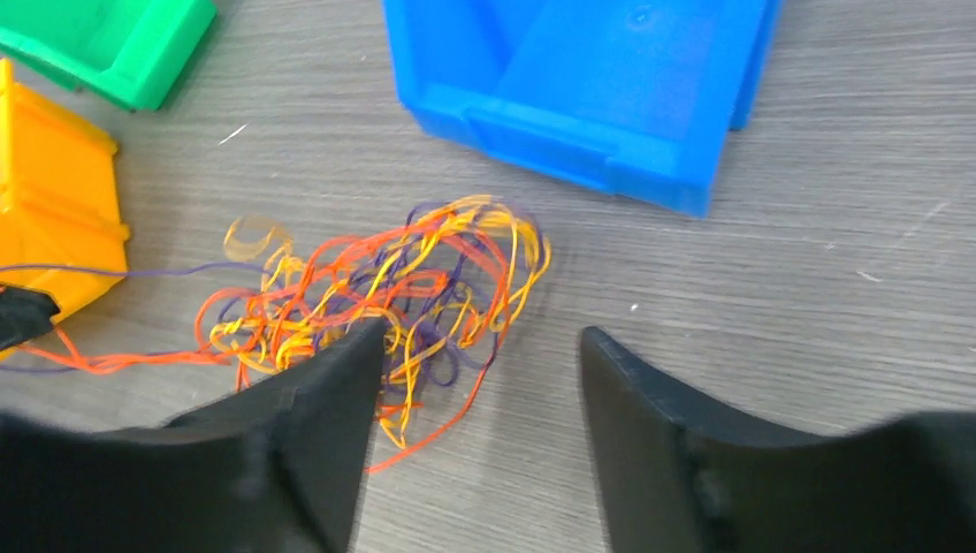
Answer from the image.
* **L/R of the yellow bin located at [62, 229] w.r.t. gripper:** left
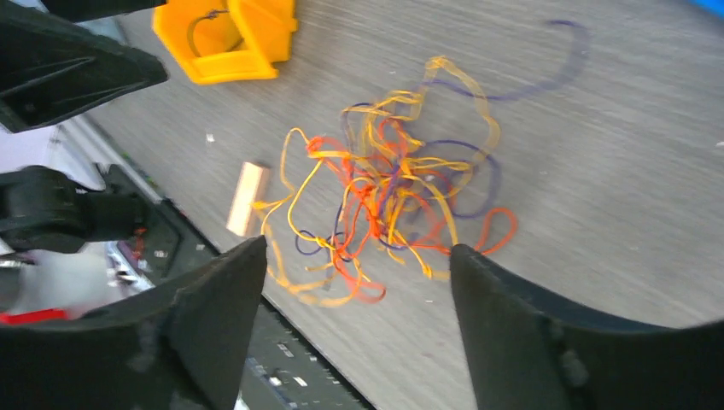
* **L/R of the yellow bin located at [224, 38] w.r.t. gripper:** left
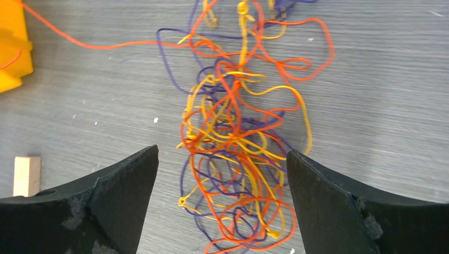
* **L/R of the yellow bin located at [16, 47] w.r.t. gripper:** left
